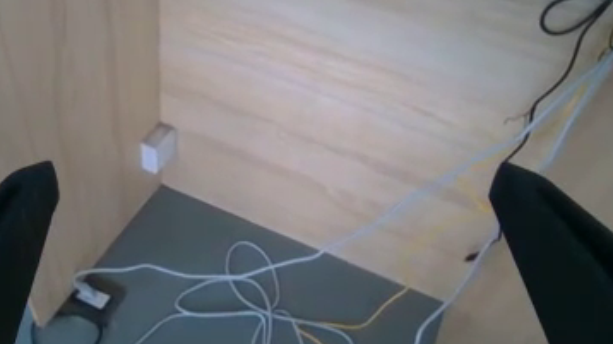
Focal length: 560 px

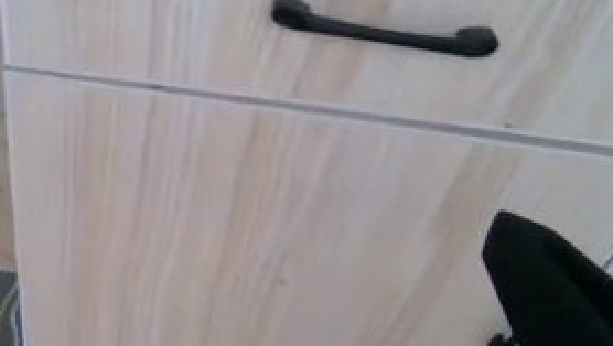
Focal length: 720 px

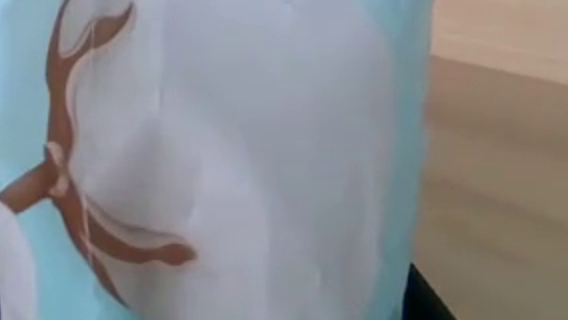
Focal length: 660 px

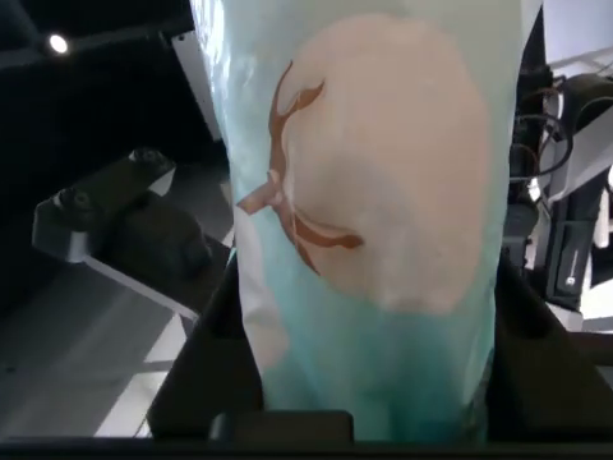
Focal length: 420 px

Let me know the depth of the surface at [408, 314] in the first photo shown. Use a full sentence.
The depth of the surface at [408, 314] in the first photo shown is 124.5cm.
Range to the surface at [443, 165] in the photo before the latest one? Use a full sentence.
From where the picture was taken, the surface at [443, 165] in the photo before the latest one is about 47.3cm away.
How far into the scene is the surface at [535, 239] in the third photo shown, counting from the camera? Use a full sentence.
The surface at [535, 239] in the third photo shown sits 40.9cm from the camera.
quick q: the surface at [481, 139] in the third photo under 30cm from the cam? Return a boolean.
False
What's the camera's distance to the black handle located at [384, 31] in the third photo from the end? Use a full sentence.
By my estimate, the black handle located at [384, 31] in the third photo from the end is 41.3cm from the camera.
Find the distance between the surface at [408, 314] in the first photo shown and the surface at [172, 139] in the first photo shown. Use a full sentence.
distance from the surface at [408, 314] in the first photo shown to the surface at [172, 139] in the first photo shown is roughly 63.1cm
